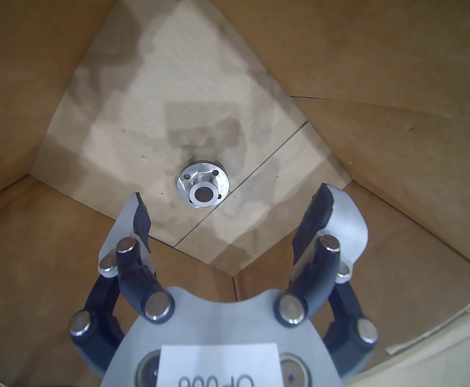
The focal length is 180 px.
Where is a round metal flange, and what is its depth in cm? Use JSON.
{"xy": [203, 181], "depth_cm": 17.1}
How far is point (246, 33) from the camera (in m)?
0.12
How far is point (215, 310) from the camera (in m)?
0.06
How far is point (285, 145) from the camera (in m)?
0.18
